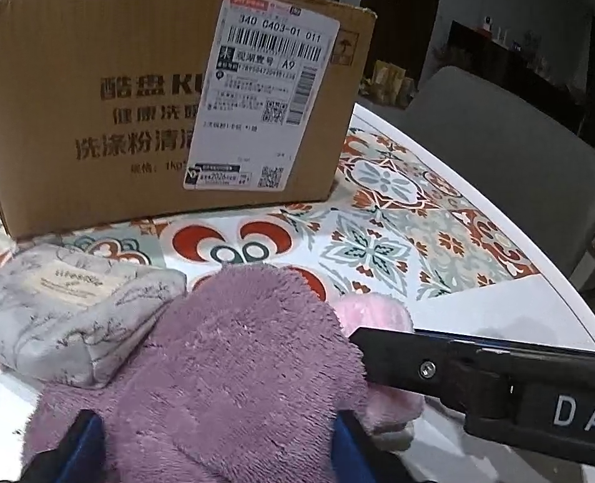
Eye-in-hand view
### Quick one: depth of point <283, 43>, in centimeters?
20.3

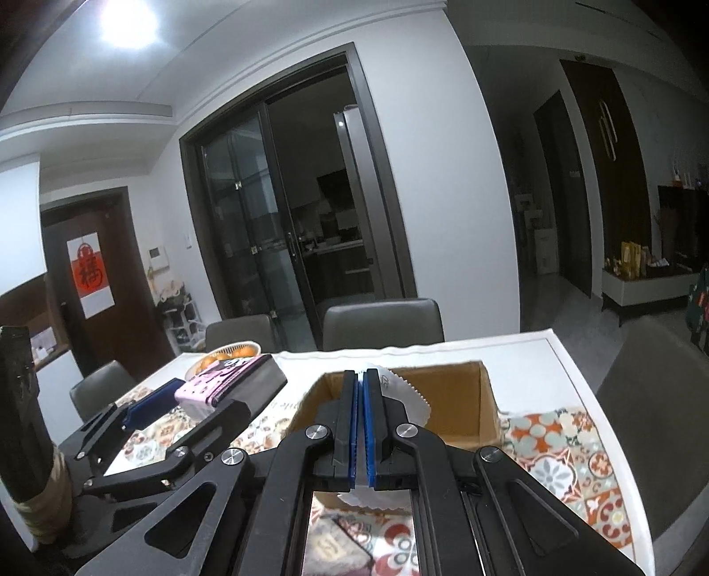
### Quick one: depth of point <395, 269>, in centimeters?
162.4

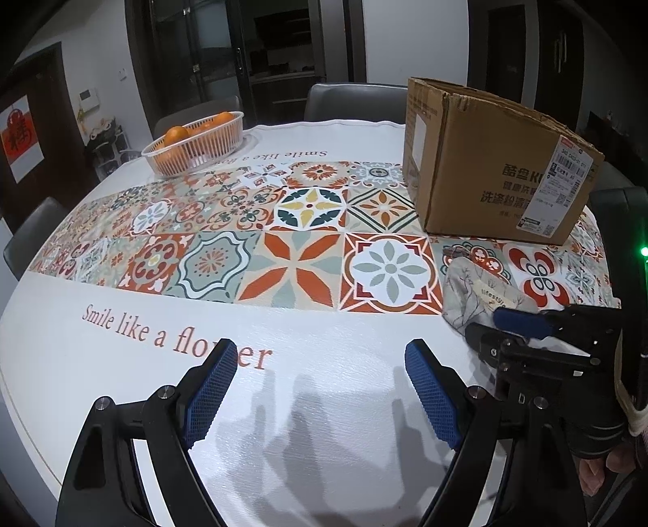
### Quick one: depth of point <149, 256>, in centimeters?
26.8

